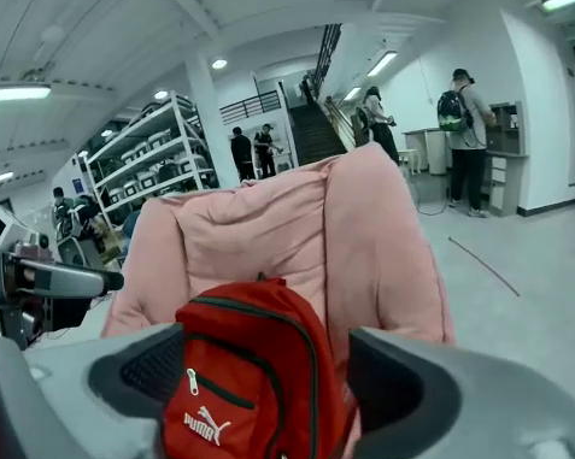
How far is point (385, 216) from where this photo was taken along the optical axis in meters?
0.262

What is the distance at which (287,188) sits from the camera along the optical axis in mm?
373

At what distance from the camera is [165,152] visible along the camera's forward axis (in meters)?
1.938

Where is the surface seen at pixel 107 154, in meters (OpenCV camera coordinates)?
(-2.689, -1.210, 1.916)

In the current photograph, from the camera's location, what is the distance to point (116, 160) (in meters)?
1.989

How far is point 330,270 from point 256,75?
5964 millimetres

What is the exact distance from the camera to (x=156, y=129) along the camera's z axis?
195.1 cm

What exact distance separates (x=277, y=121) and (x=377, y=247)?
5.178 metres

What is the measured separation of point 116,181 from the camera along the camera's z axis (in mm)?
2158

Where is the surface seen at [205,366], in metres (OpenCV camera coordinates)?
(-0.134, 0.236, 0.245)

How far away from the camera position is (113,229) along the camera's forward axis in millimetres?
2258

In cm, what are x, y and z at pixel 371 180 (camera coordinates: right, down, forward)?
(14.4, -8.4, 29.9)

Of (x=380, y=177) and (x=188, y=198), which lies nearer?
(x=380, y=177)

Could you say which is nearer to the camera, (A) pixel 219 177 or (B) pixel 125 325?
(B) pixel 125 325

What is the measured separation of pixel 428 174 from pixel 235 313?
3.927m

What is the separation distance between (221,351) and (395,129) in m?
5.117

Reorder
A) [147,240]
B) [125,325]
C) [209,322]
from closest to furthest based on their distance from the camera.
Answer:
[209,322]
[125,325]
[147,240]

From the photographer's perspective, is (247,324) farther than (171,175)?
No

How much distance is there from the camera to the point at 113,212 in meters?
2.340

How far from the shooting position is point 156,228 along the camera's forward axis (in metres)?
0.414

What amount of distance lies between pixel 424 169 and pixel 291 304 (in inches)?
157.14

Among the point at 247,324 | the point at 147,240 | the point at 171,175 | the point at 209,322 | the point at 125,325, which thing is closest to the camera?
the point at 247,324

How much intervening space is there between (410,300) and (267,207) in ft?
0.959
